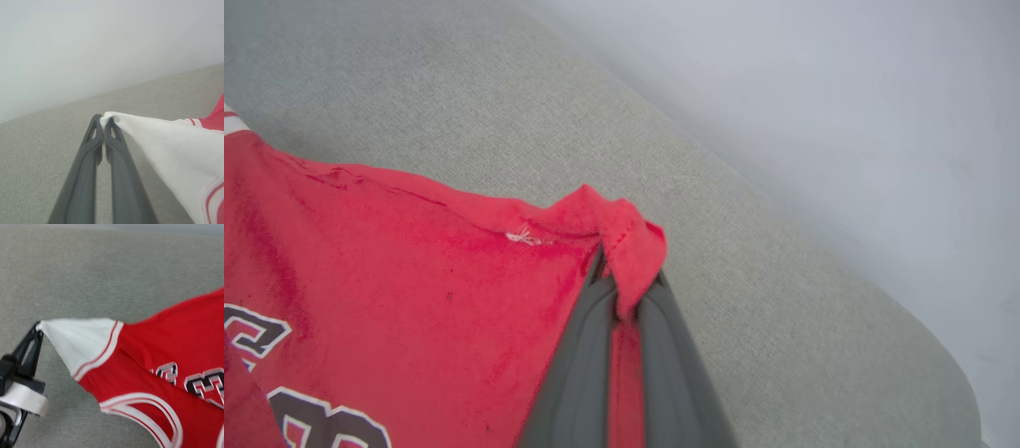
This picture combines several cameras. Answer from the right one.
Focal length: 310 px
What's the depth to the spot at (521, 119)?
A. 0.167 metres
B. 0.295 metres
B.
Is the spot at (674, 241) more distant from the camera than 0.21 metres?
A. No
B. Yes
B.
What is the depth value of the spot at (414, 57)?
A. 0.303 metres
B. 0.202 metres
A.
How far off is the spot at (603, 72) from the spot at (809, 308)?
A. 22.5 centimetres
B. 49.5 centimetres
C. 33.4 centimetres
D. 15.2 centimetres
C.
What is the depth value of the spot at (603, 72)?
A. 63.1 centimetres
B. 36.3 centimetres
B.
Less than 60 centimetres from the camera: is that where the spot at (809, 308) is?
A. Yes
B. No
A.
